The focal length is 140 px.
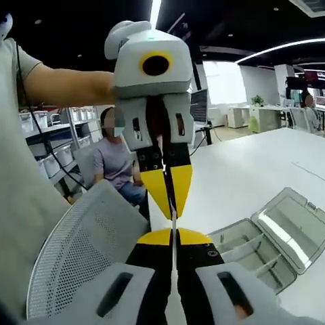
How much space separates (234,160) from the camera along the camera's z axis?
1.883 ft

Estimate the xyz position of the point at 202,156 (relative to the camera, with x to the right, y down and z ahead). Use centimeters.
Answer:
(20.5, -3.3, 70.9)

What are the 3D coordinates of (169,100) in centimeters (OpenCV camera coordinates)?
(0.7, -6.6, 14.0)

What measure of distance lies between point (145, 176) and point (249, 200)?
0.336 meters

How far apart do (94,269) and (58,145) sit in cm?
234.6

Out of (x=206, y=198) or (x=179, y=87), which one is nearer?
(x=179, y=87)

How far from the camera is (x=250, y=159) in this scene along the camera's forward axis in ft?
1.790

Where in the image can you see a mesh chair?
[88, 250]

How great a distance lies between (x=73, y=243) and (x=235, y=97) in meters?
5.384

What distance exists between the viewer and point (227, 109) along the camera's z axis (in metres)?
4.356

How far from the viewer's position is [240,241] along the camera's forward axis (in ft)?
0.732

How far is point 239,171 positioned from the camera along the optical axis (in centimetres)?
48.4

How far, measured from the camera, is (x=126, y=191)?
3.797 ft

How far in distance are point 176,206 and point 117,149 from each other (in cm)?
109.9

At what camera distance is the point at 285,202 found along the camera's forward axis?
204 millimetres

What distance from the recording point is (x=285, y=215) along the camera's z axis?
185 mm

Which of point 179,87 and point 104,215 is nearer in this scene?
point 179,87

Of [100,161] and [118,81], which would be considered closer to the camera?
[118,81]
